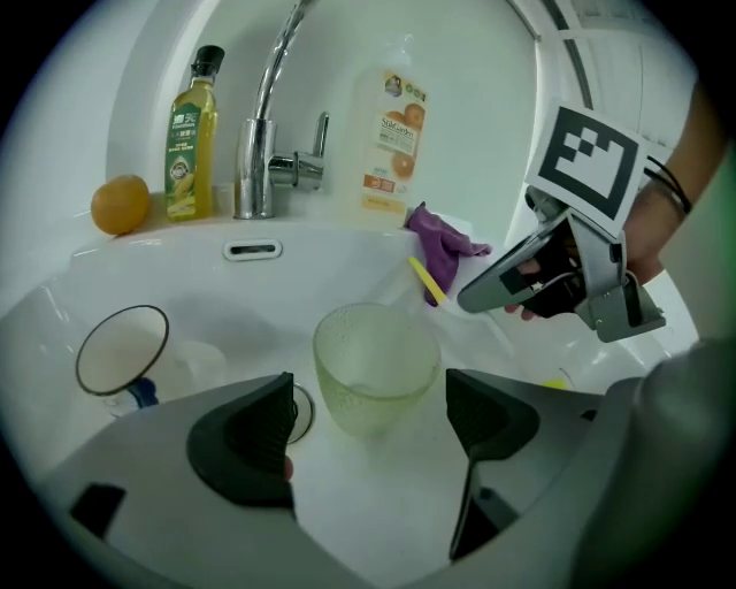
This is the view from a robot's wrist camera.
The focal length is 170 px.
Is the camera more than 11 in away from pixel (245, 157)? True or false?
false
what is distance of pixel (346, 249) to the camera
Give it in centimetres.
approx. 19.4 cm
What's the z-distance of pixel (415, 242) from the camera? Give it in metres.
approx. 0.240 m
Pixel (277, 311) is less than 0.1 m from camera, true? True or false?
false
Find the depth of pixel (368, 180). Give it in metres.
approx. 0.182 m
